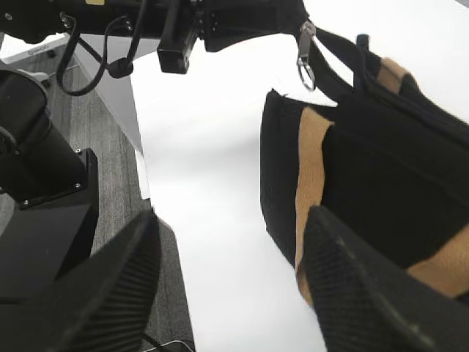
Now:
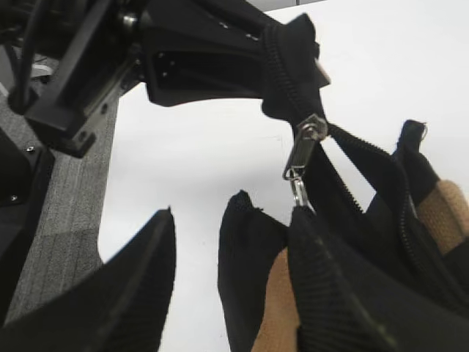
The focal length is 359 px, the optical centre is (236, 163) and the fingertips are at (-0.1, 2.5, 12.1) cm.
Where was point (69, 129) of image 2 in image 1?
[182, 52]
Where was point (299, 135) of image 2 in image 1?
[302, 34]
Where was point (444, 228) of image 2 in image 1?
[391, 84]
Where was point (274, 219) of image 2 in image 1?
[295, 99]
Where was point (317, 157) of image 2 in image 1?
[313, 49]
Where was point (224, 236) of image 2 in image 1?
[265, 121]
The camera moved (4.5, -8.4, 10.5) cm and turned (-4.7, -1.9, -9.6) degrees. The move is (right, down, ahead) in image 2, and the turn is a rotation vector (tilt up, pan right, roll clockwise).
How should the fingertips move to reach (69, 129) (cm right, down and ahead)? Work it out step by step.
Same point in image 1: (182, 52)
Lens distortion: small
With the camera's turn undone = (182, 52) rotated by (4.7, 1.9, 9.6) degrees = (215, 13)
Parallax in x = 215 − 69 = 146 px
Pixels from centre = 215 − 236 = -21 px
Depth = (focal length × move right − pixels from centre × move ahead) ÷ parallax = (359 × 4.5 − (-21) × 10.5) ÷ 146 = (1615.5 − (-220.5)) ÷ 146 = 1836 ÷ 146 = 12.6 cm
Right of the camera = (x − centre x) × depth ÷ focal length = (69 − 236) × 12.6 ÷ 359 = -5.9 cm
Down from the camera = (y − centre y) × depth ÷ focal length = (129 − 163) × 12.6 ÷ 359 = -1.2 cm
From the fingertips = (right, down, depth) − fingertips = (-5.9, -1.2, 12.6) − (-0.1, 2.5, 12.1) = (-5.8, -3.7, 0.5) cm
Between the fingers? no
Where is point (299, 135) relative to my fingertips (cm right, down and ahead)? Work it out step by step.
Same point in image 1: (302, 34)
Lens distortion: small
With the camera's turn undone = (302, 34) rotated by (4.7, 1.9, 9.6) degrees = (341, 13)
Parallax in y = 13 − 135 = -122 px
Pixels from centre = 13 − 163 = -150 px
Depth = (focal length × move down − pixels from centre × move ahead) ÷ parallax = (359 × (-8.4) − (-150) × 10.5) ÷ (-122) = (-3015.6 − (-1575)) ÷ (-122) = -1440.6 ÷ (-122) = 11.8 cm
Right of the camera = (x − centre x) × depth ÷ focal length = (299 − 236) × 11.8 ÷ 359 = 2.1 cm
Down from the camera = (y − centre y) × depth ÷ focal length = (135 − 163) × 11.8 ÷ 359 = -0.9 cm
From the fingertips = (right, down, depth) − fingertips = (2.1, -0.9, 11.8) − (-0.1, 2.5, 12.1) = (2.2, -3.4, -0.3) cm
Between the fingers? no
